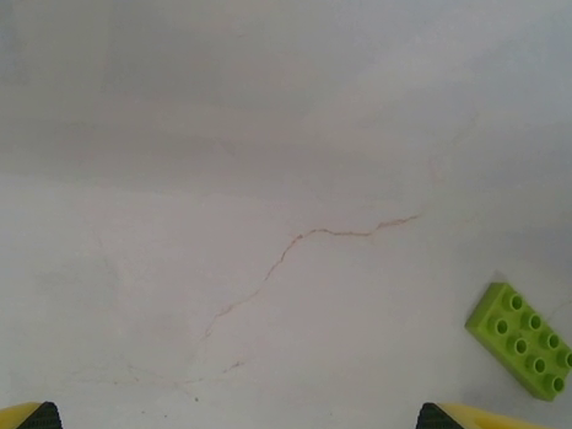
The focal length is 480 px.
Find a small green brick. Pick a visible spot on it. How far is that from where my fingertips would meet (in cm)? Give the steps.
Where the fingertips would meet: pixel (239, 427), depth ~ 9.4 cm
Small green brick: pixel (502, 322), depth ~ 24.9 cm
Ahead = object depth - fingertip depth = 24.9 - 9.4 = 15.5 cm
Right of the fingertips ~ 13.9 cm
Down from the fingertips ~ 0.4 cm
Distance = sqrt(ahead**2 + right**2 + down**2) = sqrt(15.5**2 + 13.9**2 + 0.4**2) = 20.8 cm
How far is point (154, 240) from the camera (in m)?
0.209
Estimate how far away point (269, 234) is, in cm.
22.4
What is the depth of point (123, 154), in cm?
20.7
